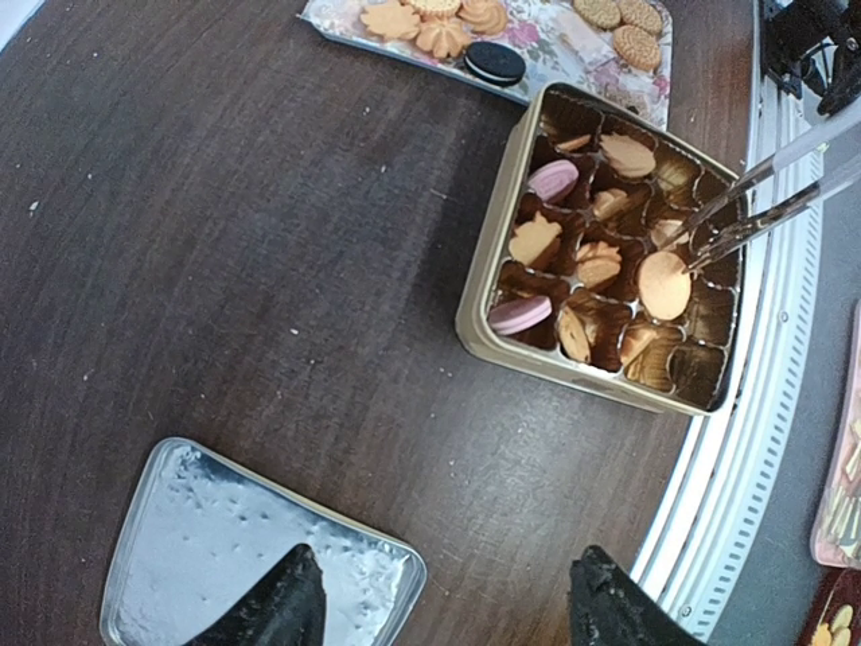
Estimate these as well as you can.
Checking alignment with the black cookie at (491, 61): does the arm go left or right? right
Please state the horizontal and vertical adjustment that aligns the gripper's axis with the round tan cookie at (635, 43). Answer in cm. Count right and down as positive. 17.0, -19.3
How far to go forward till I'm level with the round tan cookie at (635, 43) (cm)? 34.2
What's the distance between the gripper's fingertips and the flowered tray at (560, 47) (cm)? 38.4
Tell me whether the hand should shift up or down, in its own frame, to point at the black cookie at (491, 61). up
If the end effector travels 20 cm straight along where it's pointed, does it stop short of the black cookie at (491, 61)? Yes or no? Yes.
